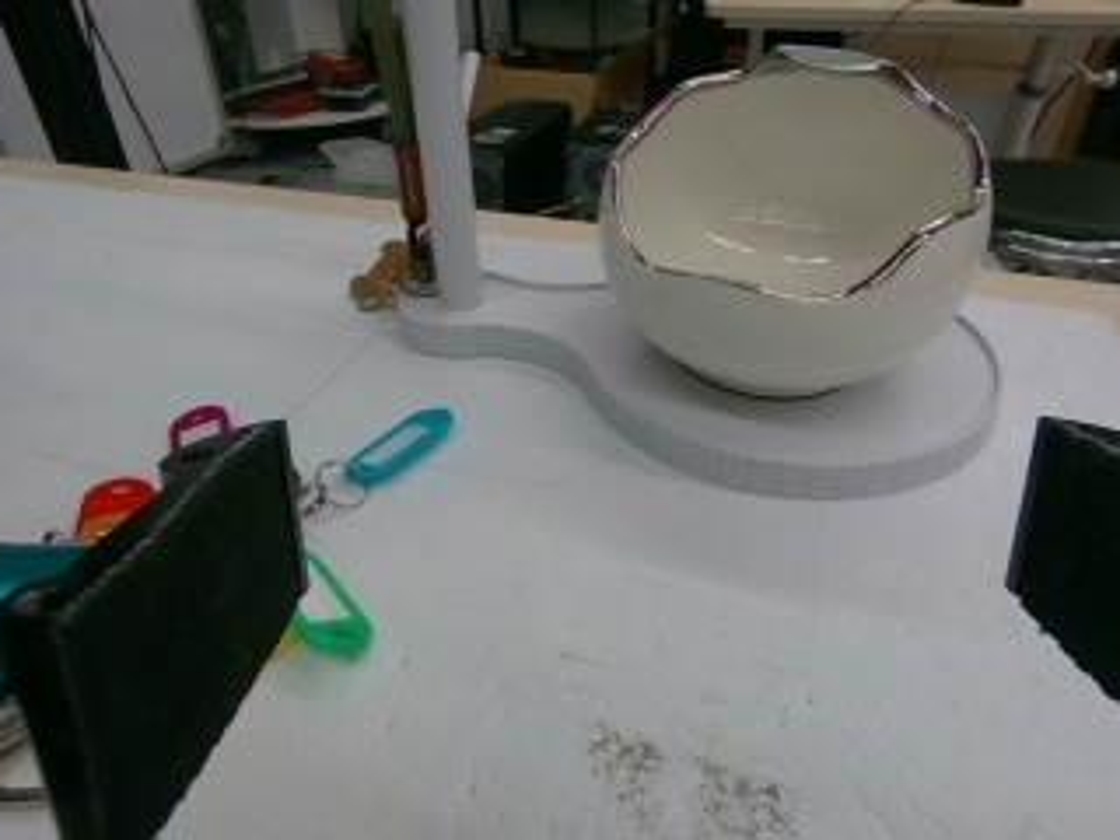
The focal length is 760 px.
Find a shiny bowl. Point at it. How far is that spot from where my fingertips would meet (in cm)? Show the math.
Where the fingertips would meet: at (633, 463), depth ≈ 11.2 cm
Shiny bowl: at (799, 194), depth ≈ 30.6 cm
Forward = object depth - fingertip depth = 30.6 - 11.2 = 19.4 cm
Right of the fingertips ≈ 8.2 cm
Down from the fingertips ≈ -9.7 cm
Distance = √(forward² + right² + down²) = √(19.4² + 8.2² + (-9.7)²) = 23.2 cm
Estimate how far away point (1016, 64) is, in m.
1.706
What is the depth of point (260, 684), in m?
0.199
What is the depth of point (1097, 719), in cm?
19.0
